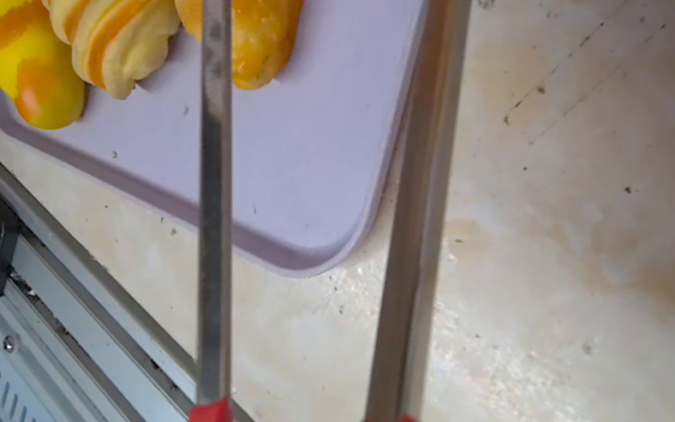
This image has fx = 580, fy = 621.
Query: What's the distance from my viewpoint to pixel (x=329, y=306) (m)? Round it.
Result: 0.23 metres.
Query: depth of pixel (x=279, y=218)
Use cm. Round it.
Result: 23 centimetres.
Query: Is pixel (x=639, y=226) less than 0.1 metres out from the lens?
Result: Nope.
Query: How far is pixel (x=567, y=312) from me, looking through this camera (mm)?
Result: 182 millimetres.
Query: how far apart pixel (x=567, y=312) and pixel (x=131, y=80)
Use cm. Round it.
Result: 19 centimetres.
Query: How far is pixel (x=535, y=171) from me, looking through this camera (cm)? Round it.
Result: 18 centimetres.
